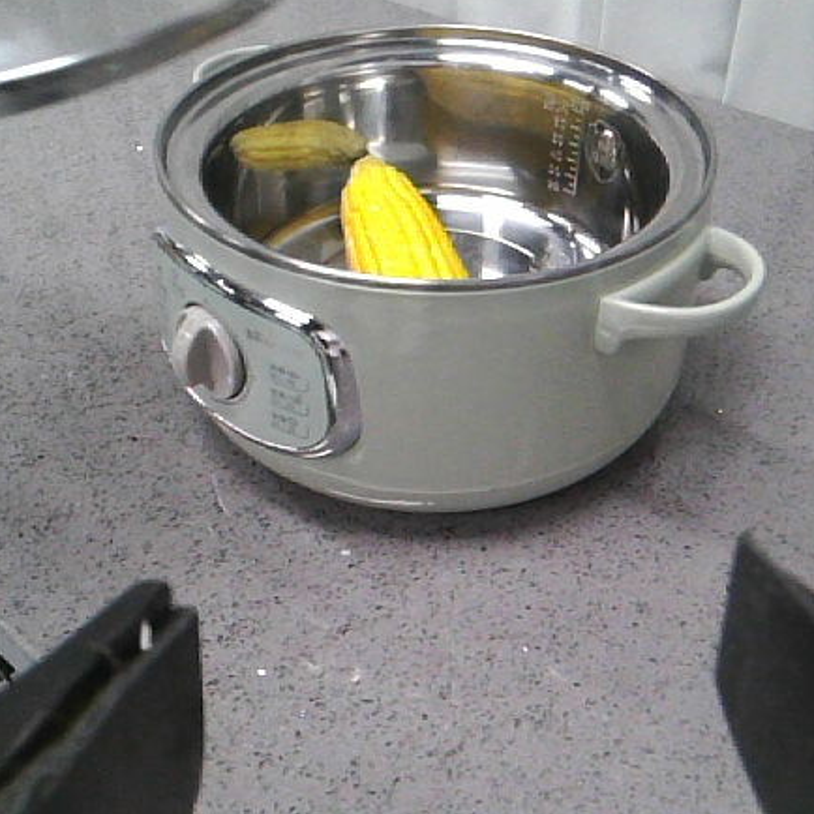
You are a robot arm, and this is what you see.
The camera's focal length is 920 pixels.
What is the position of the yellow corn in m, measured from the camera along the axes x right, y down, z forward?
[-0.018, -0.076, 0.424]
